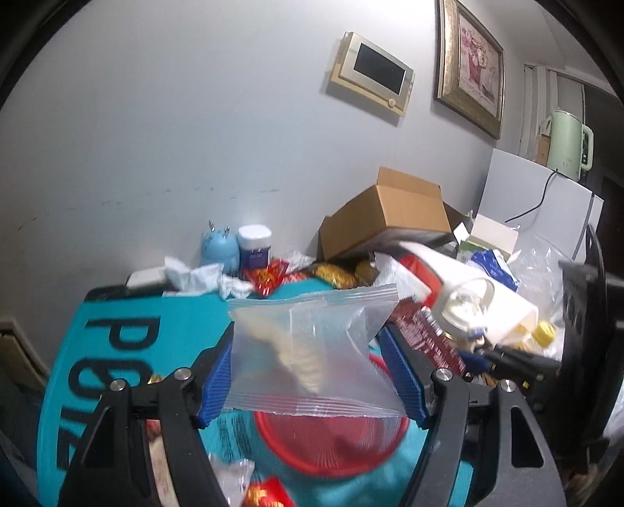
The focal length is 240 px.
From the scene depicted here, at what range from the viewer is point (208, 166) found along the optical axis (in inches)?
16.87

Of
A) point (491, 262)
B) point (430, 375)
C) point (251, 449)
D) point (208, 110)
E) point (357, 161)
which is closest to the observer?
point (430, 375)

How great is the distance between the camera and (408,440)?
233mm

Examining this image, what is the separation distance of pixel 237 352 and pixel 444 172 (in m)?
0.878

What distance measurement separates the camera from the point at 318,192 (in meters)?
0.563

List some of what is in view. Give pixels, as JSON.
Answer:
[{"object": "round red plastic mesh basket", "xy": [332, 449]}]

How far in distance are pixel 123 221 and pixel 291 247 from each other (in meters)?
0.414

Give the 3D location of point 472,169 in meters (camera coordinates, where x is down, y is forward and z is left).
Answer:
(-0.392, 0.776, -0.672)

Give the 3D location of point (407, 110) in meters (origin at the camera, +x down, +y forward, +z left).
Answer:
(-0.434, 0.537, -0.274)

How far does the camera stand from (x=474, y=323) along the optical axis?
9.53 inches

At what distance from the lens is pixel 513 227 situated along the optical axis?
61.9cm

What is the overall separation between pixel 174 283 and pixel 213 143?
0.965 feet

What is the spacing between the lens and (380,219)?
1.375ft

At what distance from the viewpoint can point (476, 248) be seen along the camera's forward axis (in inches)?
18.09

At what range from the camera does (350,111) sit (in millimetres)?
485

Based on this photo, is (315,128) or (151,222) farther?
(315,128)

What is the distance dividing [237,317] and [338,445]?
0.229 metres
